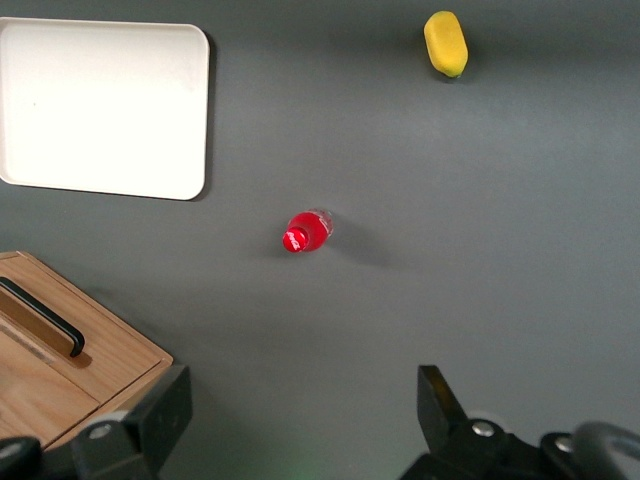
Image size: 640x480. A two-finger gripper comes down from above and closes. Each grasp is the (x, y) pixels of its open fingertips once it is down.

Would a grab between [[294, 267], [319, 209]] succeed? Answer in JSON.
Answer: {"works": true}

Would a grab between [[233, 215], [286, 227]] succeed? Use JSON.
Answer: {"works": false, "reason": "finger_hits_object"}

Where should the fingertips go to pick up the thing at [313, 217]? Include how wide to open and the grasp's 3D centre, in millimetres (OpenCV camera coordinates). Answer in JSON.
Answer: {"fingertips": [[283, 220], [325, 247]], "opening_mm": 59, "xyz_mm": [-24, -8, 460]}

